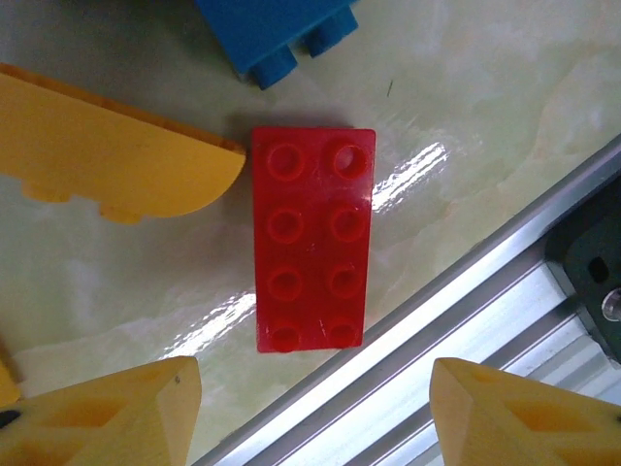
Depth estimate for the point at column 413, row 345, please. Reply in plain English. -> The estimated depth of the point at column 413, row 345 from the camera is 14.2 cm.
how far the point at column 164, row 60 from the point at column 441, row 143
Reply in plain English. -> Measured in 3D, the distance from the point at column 164, row 60 to the point at column 441, row 143 is 8.4 cm.
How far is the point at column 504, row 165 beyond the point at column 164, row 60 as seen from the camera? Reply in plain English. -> Taking the point at column 164, row 60 as the reference, the point at column 504, row 165 is farther away by 2.4 cm.
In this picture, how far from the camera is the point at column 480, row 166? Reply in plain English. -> From the lens, the point at column 480, row 166 is about 12.4 cm away.
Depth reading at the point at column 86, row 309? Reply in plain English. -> In this image, the depth of the point at column 86, row 309 is roughly 11.8 cm.
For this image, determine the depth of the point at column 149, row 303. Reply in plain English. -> Along the camera's viewing axis, the point at column 149, row 303 is 12.1 cm out.
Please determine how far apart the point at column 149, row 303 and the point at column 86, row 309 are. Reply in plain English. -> distance from the point at column 149, row 303 to the point at column 86, row 309 is roughly 1.9 cm
